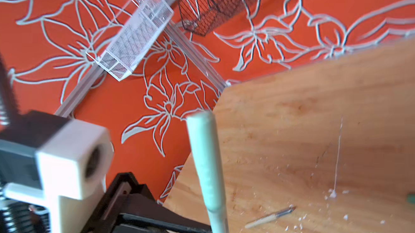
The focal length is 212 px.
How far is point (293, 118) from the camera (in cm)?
57.0
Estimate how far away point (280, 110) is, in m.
0.622
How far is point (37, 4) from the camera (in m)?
0.601
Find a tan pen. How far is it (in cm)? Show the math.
Position in the image: (267, 217)
Opposite edges: (245, 228), (295, 207)
Apparent size = sqrt((295 - 245)^2 + (228 - 207)^2) = 54 px
Real size: about 11.9 cm
Distance = focal length * real size / apparent size = 212 * 11.9 / 54 = 46.7 cm
